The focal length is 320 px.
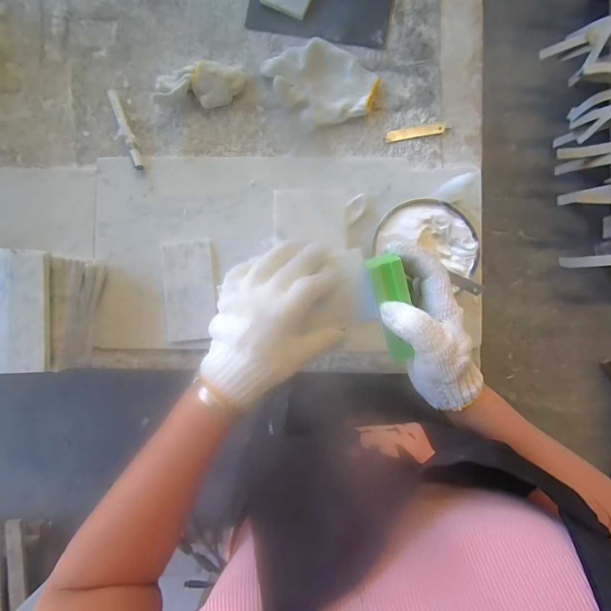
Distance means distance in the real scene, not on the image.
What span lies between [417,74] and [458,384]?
0.495 m

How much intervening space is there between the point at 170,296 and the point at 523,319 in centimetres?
139.4

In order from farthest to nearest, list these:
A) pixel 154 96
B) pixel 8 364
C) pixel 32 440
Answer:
pixel 32 440
pixel 154 96
pixel 8 364

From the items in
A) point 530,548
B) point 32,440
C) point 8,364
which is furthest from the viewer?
point 32,440

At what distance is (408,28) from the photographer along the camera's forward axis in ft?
1.657

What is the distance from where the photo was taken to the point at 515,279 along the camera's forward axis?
4.249ft

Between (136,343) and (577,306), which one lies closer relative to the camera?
(136,343)

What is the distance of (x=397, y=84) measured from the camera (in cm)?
50.5

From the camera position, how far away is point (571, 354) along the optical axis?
1.331 m

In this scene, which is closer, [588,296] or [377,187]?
[377,187]

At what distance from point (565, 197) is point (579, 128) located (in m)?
0.250

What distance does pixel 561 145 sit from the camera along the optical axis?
4.052 ft

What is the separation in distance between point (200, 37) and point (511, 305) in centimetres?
137.4

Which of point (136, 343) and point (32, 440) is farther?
point (32, 440)

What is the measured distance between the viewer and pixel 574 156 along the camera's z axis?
4.013 feet

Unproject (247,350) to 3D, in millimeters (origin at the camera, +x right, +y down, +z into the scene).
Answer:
(-49, 38, 269)

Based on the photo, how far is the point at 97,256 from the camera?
19.64 inches

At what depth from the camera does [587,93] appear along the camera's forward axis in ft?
3.935

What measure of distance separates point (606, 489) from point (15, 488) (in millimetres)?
1639

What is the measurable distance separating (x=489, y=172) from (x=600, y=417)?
3.702 ft

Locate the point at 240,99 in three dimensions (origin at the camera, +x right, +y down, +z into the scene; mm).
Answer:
(-105, -330, 509)

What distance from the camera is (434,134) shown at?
50.7 cm

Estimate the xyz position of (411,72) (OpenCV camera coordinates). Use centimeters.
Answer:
(16.9, -37.2, 50.5)
